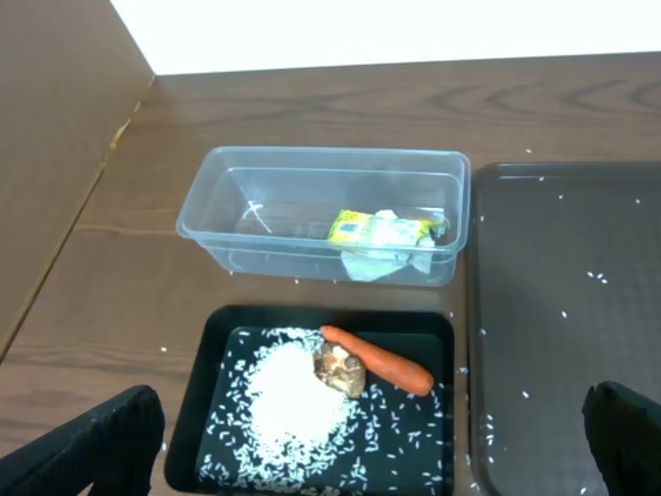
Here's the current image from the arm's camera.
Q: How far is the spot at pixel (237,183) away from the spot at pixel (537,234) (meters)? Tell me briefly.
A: I'd say 0.388 metres.
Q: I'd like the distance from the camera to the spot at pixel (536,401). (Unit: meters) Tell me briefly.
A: That's 0.423 metres.
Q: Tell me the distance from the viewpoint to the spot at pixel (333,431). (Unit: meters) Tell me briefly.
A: It's roughly 0.452 metres from the lens.
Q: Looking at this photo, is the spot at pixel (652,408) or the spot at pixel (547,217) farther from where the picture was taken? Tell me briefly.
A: The spot at pixel (547,217), I'd say.
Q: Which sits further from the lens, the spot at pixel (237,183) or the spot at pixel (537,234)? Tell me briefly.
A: I'd go with the spot at pixel (237,183).
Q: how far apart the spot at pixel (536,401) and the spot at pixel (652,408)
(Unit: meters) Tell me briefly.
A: Roughly 0.400 metres.
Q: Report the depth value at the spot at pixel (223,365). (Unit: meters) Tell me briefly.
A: 0.516 metres, roughly.
